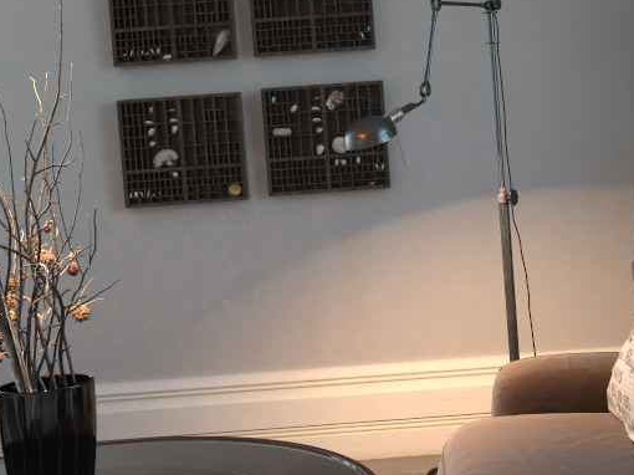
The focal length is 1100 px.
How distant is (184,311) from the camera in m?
4.37

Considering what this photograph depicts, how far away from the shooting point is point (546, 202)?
4225mm

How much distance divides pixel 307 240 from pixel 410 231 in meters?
0.40

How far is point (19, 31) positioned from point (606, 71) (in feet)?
7.48

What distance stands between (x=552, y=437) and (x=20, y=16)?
9.01 ft

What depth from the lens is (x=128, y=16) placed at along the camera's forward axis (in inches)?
169

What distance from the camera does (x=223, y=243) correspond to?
4.34m

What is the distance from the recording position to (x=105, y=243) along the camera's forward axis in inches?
172

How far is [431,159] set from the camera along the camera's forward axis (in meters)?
4.25

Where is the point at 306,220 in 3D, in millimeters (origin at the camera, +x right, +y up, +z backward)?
(-39, 66, -4308)

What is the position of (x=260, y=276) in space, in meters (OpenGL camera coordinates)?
(-0.22, -0.15, -4.34)

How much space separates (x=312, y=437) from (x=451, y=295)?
29.9 inches

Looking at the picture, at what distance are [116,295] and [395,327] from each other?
1.09 m

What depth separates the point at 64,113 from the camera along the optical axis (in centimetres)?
435

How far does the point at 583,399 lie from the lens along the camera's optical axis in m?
3.00

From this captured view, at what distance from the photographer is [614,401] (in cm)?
279

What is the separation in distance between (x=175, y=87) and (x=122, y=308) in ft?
2.89

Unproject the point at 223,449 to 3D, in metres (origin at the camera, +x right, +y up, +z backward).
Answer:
(-0.22, -0.50, -2.67)
